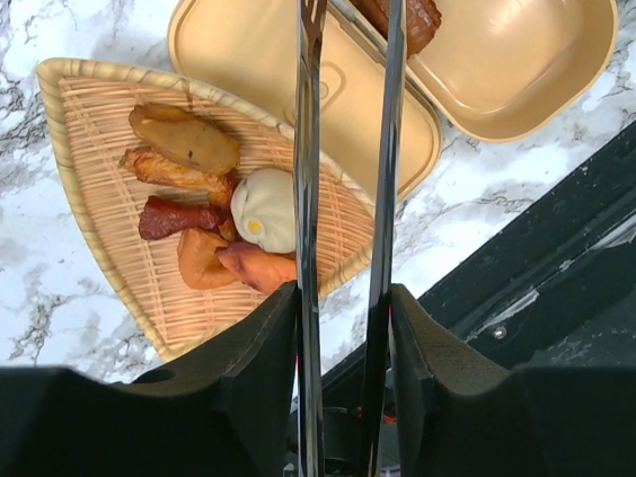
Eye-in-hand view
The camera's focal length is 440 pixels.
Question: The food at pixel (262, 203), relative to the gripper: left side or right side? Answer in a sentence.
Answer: The side of the gripper that the food at pixel (262, 203) is on is the left.

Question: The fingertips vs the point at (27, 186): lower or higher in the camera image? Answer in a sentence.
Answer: In the camera image, the fingertips appear lower than the point at (27, 186).

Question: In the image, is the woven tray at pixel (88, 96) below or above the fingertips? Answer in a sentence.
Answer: The woven tray at pixel (88, 96) appears above the fingertips in the image.

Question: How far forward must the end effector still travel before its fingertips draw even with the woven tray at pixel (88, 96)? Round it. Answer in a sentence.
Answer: Along the gripper's pointing direction, the woven tray at pixel (88, 96) lies ahead of the fingertips by 6in.

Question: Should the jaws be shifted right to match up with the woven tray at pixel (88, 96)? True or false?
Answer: False

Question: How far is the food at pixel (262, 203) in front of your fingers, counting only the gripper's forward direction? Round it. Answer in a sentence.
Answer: The approach depth from the fingertips to the food at pixel (262, 203) is about 5in.

